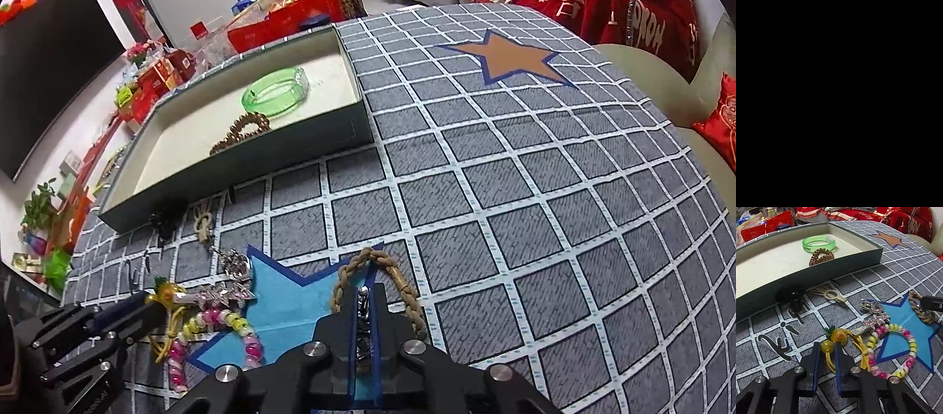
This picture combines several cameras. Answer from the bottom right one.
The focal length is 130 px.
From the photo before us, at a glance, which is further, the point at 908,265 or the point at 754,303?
the point at 908,265

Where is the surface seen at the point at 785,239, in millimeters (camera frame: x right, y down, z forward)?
(-137, -188, 271)

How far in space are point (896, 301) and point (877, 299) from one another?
1.30 inches

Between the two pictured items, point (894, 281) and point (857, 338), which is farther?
point (894, 281)

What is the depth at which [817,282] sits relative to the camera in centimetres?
18.2

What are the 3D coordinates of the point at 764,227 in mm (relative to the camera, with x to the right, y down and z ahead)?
(-397, -460, 487)

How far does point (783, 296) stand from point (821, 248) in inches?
4.80

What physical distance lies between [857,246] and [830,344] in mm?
241

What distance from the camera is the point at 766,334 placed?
129 mm

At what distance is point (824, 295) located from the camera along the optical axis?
0.169 metres

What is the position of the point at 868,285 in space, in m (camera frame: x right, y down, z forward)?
(0.047, -0.039, 0.193)

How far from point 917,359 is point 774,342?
0.172 metres

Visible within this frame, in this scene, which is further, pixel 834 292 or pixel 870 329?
pixel 834 292

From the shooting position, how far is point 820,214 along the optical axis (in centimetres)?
135.1

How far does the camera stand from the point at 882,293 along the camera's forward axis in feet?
0.613

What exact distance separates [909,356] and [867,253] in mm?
171

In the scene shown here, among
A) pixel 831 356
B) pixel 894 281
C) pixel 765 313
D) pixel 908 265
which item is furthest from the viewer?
pixel 908 265

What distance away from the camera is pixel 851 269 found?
20.5cm

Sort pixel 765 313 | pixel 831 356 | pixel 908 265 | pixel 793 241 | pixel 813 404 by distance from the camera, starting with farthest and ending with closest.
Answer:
pixel 793 241 → pixel 908 265 → pixel 765 313 → pixel 831 356 → pixel 813 404

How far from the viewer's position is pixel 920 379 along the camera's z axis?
0.363ft

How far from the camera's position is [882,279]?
8.14 inches

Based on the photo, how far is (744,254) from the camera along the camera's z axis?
0.224m

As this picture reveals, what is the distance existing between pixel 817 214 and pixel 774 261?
1732 mm
